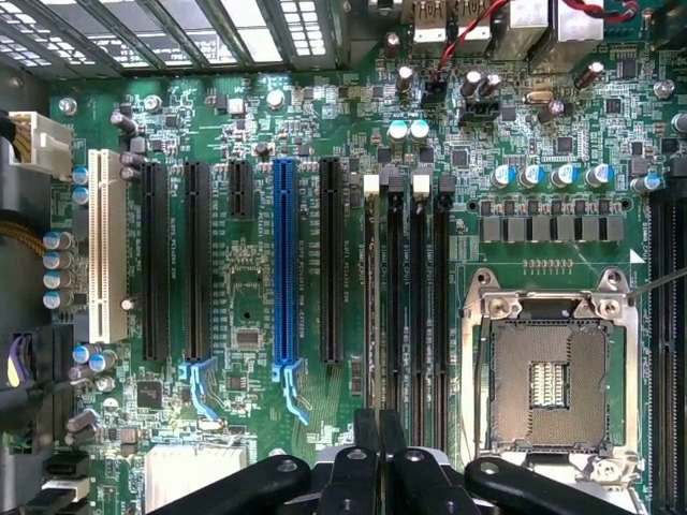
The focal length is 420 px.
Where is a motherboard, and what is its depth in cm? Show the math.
Location: (318, 246)
Edge pixels: (46, 276), (654, 273)
Span in the image = sqrt((654 - 46)**2 + (276 - 273)**2) = 608 px
Physical span ~ 27.4 cm
Depth = focal length * physical span / span in the image = 420 * 27.4 / 608 = 18.9 cm
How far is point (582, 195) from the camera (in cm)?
18.6
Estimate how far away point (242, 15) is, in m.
0.154
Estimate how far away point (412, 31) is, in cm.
18.1
